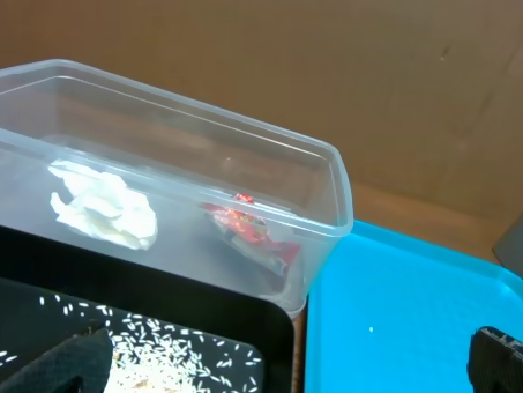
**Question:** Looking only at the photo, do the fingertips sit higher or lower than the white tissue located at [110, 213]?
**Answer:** lower

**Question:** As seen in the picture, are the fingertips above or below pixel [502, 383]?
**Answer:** above

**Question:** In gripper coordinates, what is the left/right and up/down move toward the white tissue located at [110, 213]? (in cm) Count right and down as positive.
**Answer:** [-13.3, 5.1]

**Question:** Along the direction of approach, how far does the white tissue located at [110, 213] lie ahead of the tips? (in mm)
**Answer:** 174

